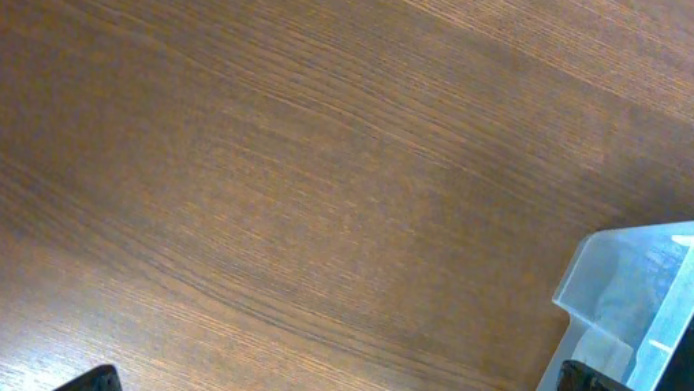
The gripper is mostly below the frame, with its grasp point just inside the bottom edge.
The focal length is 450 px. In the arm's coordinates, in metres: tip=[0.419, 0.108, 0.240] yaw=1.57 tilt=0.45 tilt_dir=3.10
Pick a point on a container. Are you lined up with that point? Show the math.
Container: at (640, 271)
Going straight down, the gripper lands at: (335, 271)
Offset right in the image ≈ 0.196 m
Offset up in the image ≈ 0.007 m
Image right, in the arm's axes = (cos(yaw), sin(yaw)) = (cos(1.57), sin(1.57)) = (0.001, 1.000)
Image up, in the arm's axes = (-sin(yaw), cos(yaw)) = (-1.000, 0.001)
Move = offset right × image right + offset up × image up = 0.196 × (0.001, 1.000) + 0.007 × (-1.000, 0.001) = (-0.007, 0.196) m
New position = tip + move = (0.419, 0.108) + (-0.007, 0.196) = (0.412, 0.304) m
Distance to move = √((-0.007)² + 0.196²) = 0.196 m
Lined up (within 0.02 m)? 0.196 ≥ 0.02, so no
